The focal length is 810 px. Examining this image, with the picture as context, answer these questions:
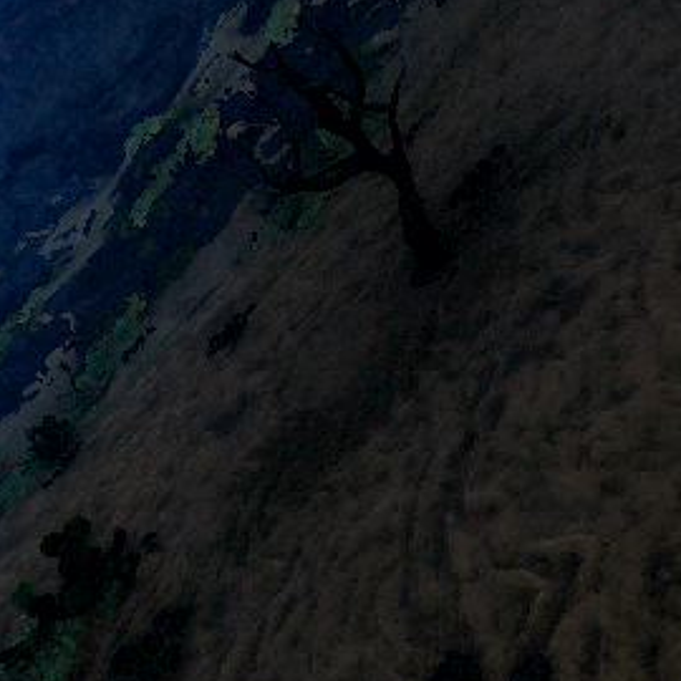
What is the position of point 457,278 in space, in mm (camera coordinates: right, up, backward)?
(758, 410, -5105)

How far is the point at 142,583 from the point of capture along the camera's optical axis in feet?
20.1

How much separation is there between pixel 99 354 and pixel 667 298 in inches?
553

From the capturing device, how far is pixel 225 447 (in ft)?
22.3

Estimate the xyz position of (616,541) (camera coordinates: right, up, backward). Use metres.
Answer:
(0.89, -0.62, -2.65)

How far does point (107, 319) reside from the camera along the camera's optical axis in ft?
55.0

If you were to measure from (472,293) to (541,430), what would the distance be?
1.57m

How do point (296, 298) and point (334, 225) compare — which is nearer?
point (296, 298)

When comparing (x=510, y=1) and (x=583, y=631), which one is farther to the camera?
(x=510, y=1)

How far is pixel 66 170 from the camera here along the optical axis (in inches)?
892

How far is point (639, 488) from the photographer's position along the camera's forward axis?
8.82 ft

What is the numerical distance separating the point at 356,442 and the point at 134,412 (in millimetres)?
6735

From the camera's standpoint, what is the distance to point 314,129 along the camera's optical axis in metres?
13.6

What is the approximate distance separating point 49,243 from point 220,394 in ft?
48.3

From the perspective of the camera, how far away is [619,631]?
2.42 m

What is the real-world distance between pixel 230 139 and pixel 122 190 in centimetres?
392

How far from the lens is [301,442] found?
549 centimetres

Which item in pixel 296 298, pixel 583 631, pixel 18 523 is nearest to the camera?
pixel 583 631

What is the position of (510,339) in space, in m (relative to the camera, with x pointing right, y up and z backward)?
(0.87, 0.02, -4.07)

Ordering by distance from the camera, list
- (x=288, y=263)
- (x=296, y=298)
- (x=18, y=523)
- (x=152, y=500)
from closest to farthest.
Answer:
(x=152, y=500) → (x=296, y=298) → (x=288, y=263) → (x=18, y=523)

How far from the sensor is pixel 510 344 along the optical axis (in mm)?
4018

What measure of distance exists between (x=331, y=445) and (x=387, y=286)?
1.61m
